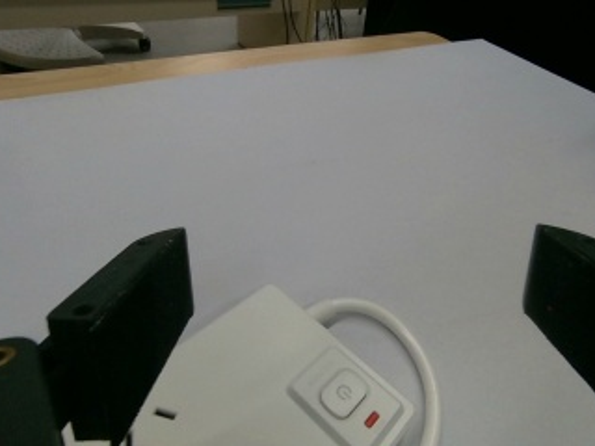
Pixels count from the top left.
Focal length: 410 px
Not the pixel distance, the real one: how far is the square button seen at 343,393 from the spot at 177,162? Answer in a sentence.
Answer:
Taking depth into account, the square button seen at 343,393 and the spot at 177,162 are 8.2 inches apart.
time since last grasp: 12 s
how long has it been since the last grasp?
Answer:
it's been 12 seconds since the last grasp.
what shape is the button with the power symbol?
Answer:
a square with rounded corners
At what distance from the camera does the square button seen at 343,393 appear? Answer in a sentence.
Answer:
Measured from the camera, the square button seen at 343,393 is 6.0 inches away.
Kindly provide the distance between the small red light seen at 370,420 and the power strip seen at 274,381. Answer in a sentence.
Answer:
The small red light seen at 370,420 and the power strip seen at 274,381 are 1.5 inches apart.
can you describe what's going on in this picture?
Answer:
a white electrical device with a cord and a switch sits on a pale tabletop, between the dark jaws of a gripper. the table has a wooden edge, and behind it there's part of a chair and some cables.
